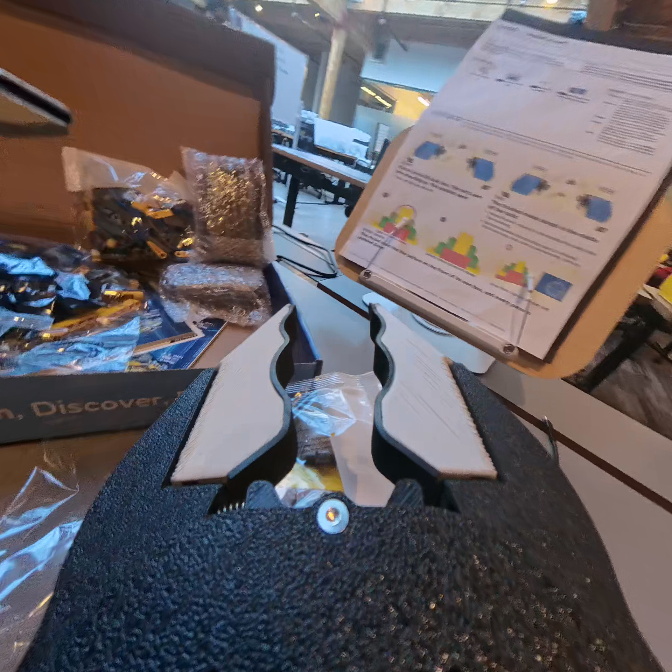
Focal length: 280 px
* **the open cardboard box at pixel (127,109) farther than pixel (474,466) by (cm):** 26
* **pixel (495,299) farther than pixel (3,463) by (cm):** 17
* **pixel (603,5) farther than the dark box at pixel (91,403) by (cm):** 306
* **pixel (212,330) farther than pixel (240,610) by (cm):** 26
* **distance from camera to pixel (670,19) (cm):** 369
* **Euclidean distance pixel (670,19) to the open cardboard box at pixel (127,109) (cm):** 691
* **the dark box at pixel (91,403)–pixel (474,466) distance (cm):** 21
